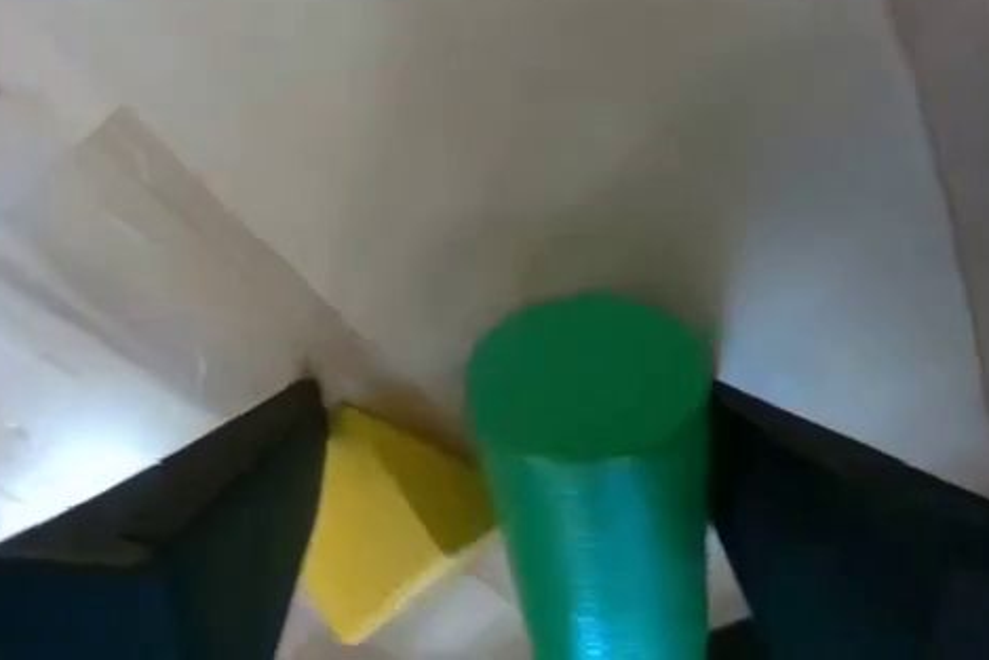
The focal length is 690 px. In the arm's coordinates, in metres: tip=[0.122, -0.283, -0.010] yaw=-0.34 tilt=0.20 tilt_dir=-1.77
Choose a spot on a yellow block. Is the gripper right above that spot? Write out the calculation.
Yellow block: at (403, 515)
Where the gripper would land: (511, 407)
Gap right in the image ~ -0.017 m
Gap up in the image ~ -0.008 m
Image right, in the arm's axes = (cos(yaw), sin(yaw)) = (cos(-0.34), sin(-0.34)) = (0.943, -0.333)
Image up, in the arm's axes = (-sin(yaw), cos(yaw)) = (0.333, 0.943)
Move = gap right * image right + gap up * image up = -0.017 * (0.943, -0.333) + (-0.008) * (0.333, 0.943) = (-0.019, -0.002) m
New position = tip + move = (0.122, -0.283) + (-0.019, -0.002) = (0.103, -0.285) m
Length of the move = sqrt((-0.019)**2 + (-0.002)**2) = 0.019 m
Lined up (within 0.02 m)? 0.019 < 0.02, so yes
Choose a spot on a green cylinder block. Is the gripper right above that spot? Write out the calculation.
Green cylinder block: at (591, 367)
Where the gripper would land: (511, 407)
Gap right in the image ~ 0.008 m
Gap up in the image ~ 0.021 m
Image right, in the arm's axes = (cos(yaw), sin(yaw)) = (cos(-0.34), sin(-0.34)) = (0.943, -0.333)
Image up, in the arm's axes = (-sin(yaw), cos(yaw)) = (0.333, 0.943)
Move = gap right * image right + gap up * image up = 0.008 * (0.943, -0.333) + 0.021 * (0.333, 0.943) = (0.015, 0.017) m
New position = tip + move = (0.122, -0.283) + (0.015, 0.017) = (0.137, -0.266) m
Length of the move = sqrt(0.015**2 + 0.017**2) = 0.023 m
Lined up (within 0.02 m)? 0.023 >= 0.02, so no
